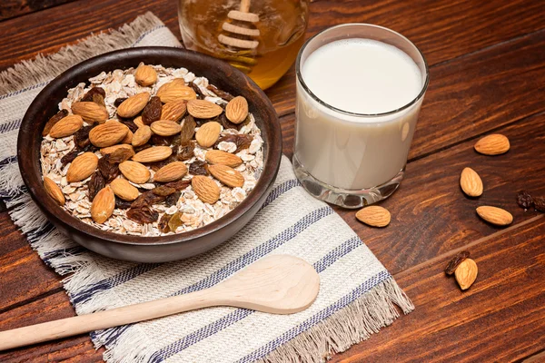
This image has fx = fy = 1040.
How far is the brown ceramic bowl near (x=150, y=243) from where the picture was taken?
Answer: The brown ceramic bowl near (x=150, y=243) lies at roughly 23.0 in from the camera.
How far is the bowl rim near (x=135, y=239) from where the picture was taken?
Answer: The bowl rim near (x=135, y=239) lies at roughly 23.1 in from the camera.
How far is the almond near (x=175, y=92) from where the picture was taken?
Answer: The almond near (x=175, y=92) lies at roughly 26.1 in from the camera.
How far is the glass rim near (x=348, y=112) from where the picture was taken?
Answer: The glass rim near (x=348, y=112) lies at roughly 24.0 in from the camera.
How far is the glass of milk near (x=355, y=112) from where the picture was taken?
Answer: The glass of milk near (x=355, y=112) lies at roughly 24.2 in from the camera.
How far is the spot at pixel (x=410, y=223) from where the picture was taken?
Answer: The spot at pixel (x=410, y=223) lies at roughly 26.4 in from the camera.
